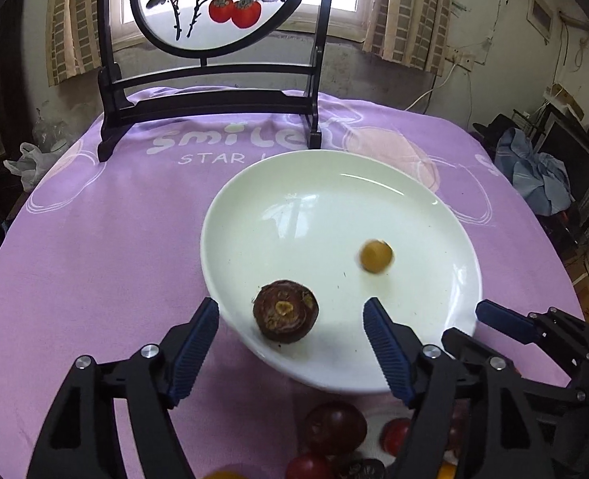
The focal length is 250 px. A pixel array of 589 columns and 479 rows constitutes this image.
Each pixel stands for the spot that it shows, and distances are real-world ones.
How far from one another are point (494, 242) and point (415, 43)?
2.501ft

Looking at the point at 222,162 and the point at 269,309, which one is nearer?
the point at 269,309

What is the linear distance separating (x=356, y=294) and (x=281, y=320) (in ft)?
0.240

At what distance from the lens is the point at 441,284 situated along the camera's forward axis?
206mm

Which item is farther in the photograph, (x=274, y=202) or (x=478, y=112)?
(x=478, y=112)

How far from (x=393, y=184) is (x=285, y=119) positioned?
0.221 meters

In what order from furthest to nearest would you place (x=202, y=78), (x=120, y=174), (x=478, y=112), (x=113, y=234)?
(x=478, y=112) > (x=202, y=78) > (x=120, y=174) > (x=113, y=234)

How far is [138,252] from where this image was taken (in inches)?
7.84

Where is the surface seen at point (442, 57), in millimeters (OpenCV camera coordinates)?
(556, -680, 614)

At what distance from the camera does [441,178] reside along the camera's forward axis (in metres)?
0.325

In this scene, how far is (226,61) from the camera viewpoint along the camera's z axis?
2.466ft

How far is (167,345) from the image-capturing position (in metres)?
0.076

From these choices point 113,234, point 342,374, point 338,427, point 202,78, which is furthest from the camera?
point 202,78

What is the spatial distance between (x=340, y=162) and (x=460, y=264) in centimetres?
17.5

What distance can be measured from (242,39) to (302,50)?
2.256 ft

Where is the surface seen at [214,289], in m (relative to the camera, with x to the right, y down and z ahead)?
(-0.052, 0.032, 0.152)

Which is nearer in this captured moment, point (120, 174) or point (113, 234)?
point (113, 234)

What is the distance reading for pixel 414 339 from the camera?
0.081 metres

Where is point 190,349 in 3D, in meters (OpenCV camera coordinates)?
(-0.038, 0.040, 0.078)

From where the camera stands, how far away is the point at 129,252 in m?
0.197

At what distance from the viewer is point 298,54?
2.504 ft

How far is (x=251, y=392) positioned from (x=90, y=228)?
234 mm

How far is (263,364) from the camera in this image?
0.157 meters
